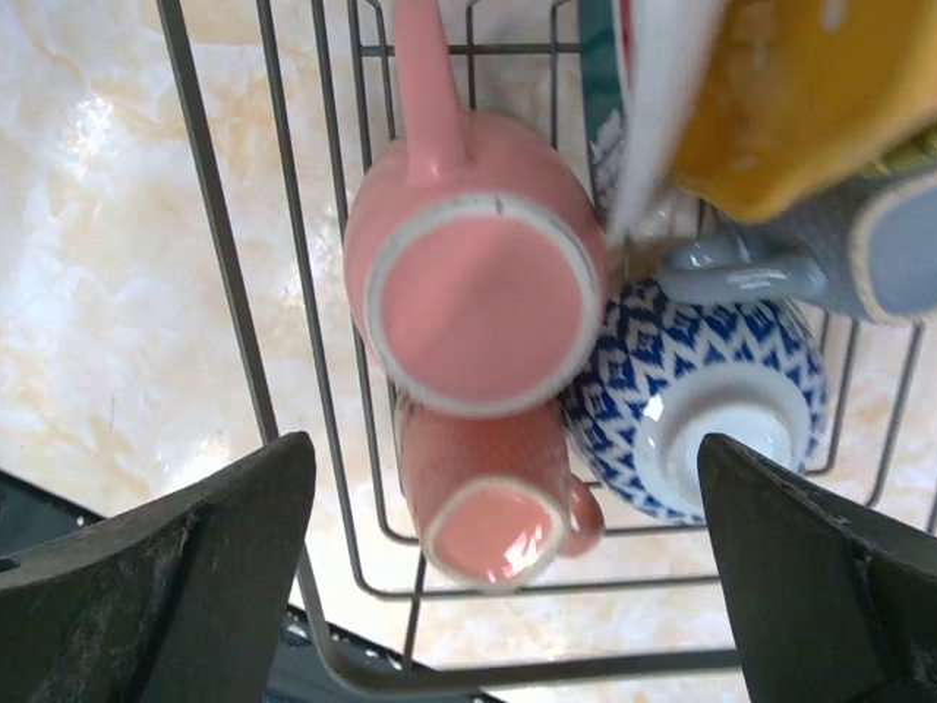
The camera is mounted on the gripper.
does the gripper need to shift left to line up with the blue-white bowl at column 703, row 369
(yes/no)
no

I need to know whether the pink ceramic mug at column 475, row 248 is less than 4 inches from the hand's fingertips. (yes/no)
yes

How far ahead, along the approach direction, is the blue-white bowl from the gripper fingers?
2.6 inches

